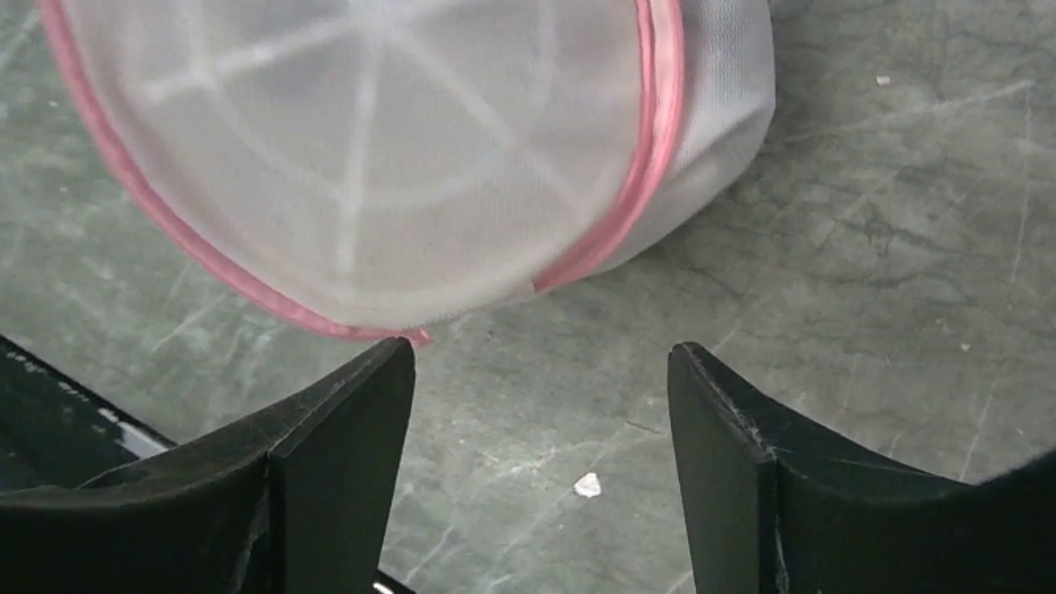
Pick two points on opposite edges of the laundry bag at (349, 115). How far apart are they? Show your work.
Real span: about 17.9 cm
Edges: (81, 115), (769, 115)
Apparent span = 769 - 81 = 688 px
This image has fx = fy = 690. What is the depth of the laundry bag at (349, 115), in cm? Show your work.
Distance = focal length * real span / apparent span = 690 * 17.9 / 688 = 18.0 cm
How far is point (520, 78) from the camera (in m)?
0.170
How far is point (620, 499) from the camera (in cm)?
25.6
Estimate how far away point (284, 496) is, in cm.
8.2
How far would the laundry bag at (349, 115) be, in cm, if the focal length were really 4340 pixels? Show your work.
Distance = focal length * real span / apparent span = 4340 * 17.9 / 688 = 112.9 cm
